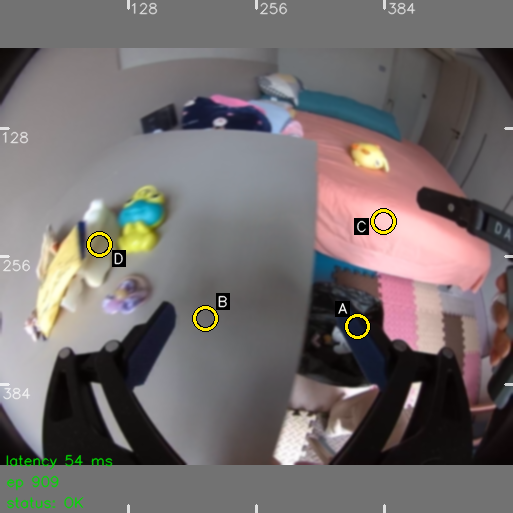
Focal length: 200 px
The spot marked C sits 29 inches from the camera.
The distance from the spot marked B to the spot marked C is 34 inches.
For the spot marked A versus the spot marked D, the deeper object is the spot marked D.
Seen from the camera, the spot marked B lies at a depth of 6 inches.
